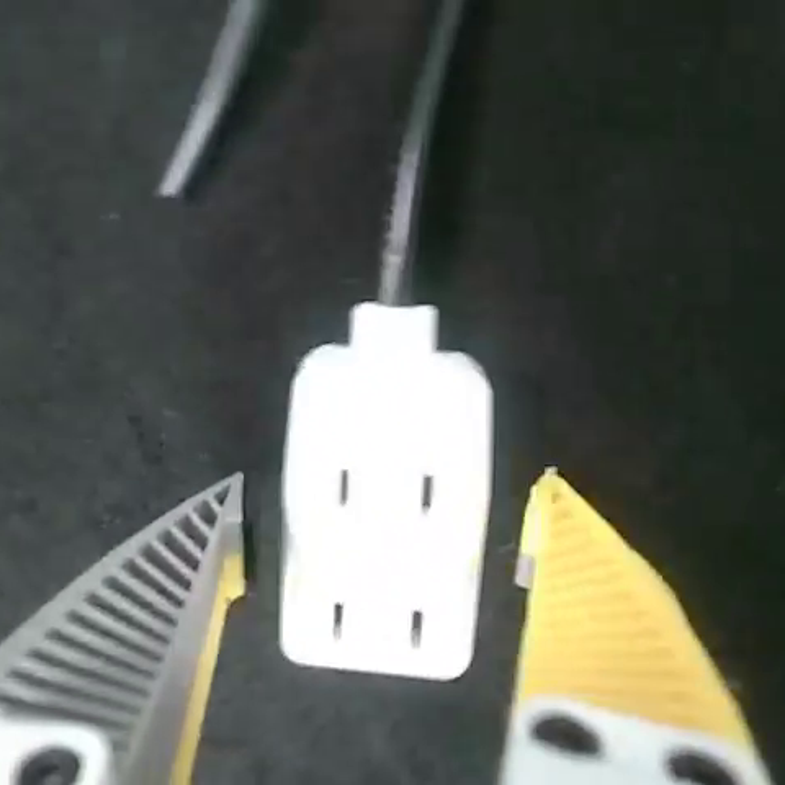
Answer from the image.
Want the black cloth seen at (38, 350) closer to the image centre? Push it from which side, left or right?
left
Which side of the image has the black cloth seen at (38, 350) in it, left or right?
left
